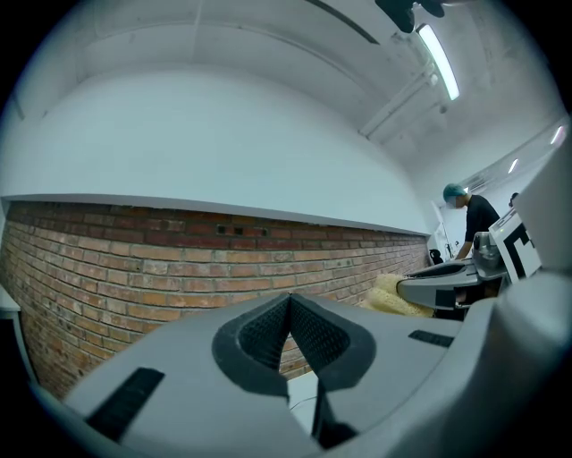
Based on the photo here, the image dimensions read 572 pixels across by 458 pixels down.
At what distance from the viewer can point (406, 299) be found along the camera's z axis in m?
0.13

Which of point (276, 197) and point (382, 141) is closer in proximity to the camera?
point (276, 197)

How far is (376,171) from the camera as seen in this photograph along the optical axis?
48.05 inches

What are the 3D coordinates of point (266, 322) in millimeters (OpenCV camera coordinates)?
(-14, 64, 79)

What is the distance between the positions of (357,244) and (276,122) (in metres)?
1.00

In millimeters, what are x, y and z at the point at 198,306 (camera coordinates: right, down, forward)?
(-333, 295, 408)

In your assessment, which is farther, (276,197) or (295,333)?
(276,197)

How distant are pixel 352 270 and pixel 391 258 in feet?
2.01

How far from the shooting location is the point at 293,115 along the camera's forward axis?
0.87 m

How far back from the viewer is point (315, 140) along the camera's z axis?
851 mm

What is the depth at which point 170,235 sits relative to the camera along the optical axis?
43.9 cm

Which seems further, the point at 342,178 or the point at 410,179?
the point at 410,179

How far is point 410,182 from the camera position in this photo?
210.6cm

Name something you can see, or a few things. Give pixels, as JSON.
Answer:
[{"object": "person", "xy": [469, 219]}]

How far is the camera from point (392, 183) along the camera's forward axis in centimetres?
137.9

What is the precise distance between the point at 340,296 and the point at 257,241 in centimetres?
55.8

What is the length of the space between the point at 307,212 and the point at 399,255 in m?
1.30

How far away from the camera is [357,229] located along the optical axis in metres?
0.95
